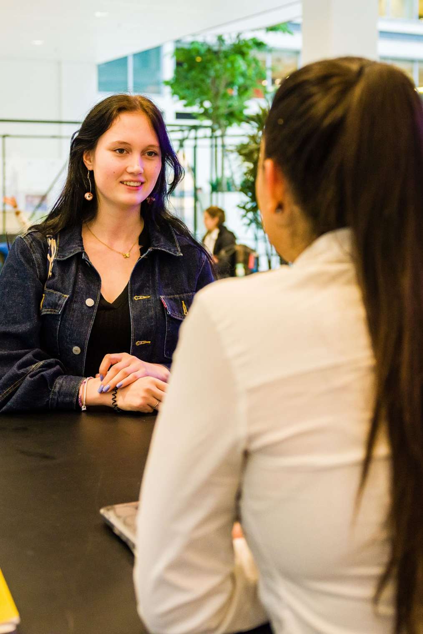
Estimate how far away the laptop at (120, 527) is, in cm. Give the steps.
Opposite edges: (132, 501), (133, 553)
Real size ≈ 7.0 cm
Size in the image = √((133 - 132)² + (553 - 501)²) = 52 px
Focal length ≈ 720 px
Depth = focal length × real size / size in the image = 720 × 7.0 / 52 = 96.9 cm
